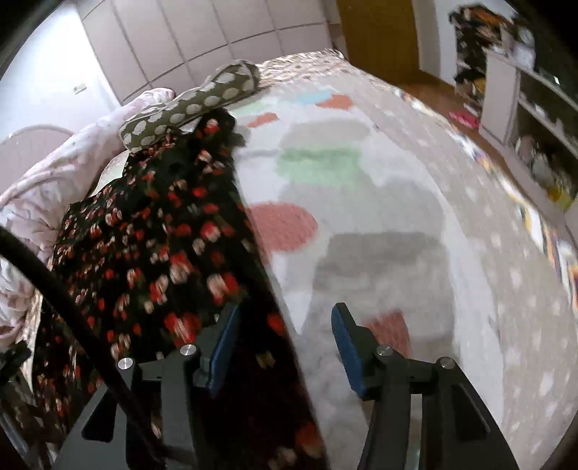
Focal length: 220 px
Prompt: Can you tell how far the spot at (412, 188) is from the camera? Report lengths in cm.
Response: Roughly 18 centimeters.

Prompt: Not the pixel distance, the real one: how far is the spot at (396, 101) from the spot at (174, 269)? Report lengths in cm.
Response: Roughly 43 centimeters.

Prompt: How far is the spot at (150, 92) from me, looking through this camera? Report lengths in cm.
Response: Roughly 82 centimeters.

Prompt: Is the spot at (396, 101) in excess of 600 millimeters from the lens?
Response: Nope.

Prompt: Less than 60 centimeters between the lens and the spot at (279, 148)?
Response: Yep.

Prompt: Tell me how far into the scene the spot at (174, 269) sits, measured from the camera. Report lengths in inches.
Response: Roughly 7 inches.

